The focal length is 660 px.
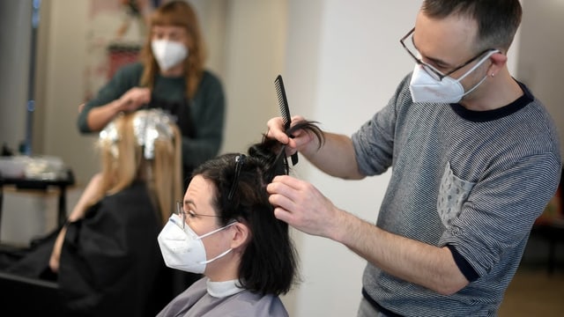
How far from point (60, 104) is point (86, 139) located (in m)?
0.31

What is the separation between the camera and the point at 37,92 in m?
4.61

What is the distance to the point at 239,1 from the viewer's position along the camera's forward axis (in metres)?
4.79

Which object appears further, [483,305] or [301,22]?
[301,22]

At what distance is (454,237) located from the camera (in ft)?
4.16

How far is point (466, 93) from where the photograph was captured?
1.33 m

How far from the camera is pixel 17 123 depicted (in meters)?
4.43

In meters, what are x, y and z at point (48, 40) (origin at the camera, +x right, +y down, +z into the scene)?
(-1.66, -0.84, 4.68)

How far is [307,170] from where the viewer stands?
2.41 m

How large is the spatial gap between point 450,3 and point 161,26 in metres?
1.75

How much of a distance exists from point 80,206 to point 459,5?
186cm

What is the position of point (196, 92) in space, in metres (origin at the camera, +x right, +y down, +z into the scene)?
(-0.37, -0.28, 2.81)

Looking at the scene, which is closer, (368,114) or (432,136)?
(432,136)

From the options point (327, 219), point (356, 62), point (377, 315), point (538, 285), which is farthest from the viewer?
point (538, 285)

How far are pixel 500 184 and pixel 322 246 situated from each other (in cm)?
122

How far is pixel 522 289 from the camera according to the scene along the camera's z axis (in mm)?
5129

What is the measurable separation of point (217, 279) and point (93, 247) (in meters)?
0.91

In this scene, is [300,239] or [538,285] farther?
[538,285]

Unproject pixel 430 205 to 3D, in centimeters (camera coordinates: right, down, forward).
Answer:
(32, 10, 144)

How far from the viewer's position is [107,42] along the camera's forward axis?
4.80 m

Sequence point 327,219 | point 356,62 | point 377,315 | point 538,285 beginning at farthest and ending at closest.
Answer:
point 538,285
point 356,62
point 377,315
point 327,219

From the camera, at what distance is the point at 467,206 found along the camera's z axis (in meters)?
1.29

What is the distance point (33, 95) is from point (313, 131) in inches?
139
